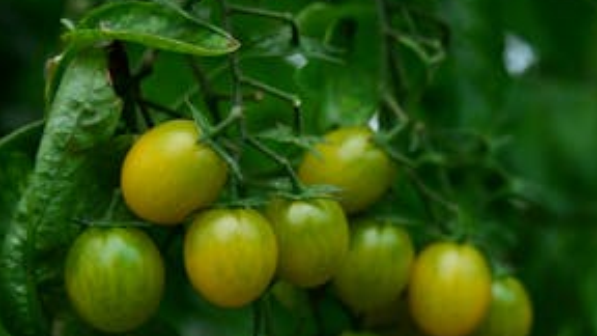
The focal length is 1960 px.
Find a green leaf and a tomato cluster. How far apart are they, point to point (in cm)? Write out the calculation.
Green leaf: at (61, 191), depth: about 55.3 cm
Tomato cluster: at (293, 262), depth: about 57.6 cm
Gap across the image: about 6.7 cm
Depth gap = 57.6 - 55.3 = 2.3 cm
Straight-line distance = sqrt(gap across the image^2 + depth gap^2) = sqrt(6.7^2 + 2.3^2) = 7.1 cm
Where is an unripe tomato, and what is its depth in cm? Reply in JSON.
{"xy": [171, 173], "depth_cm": 54.5}
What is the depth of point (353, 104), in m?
0.652
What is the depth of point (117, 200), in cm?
56.8
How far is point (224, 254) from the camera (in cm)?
55.4
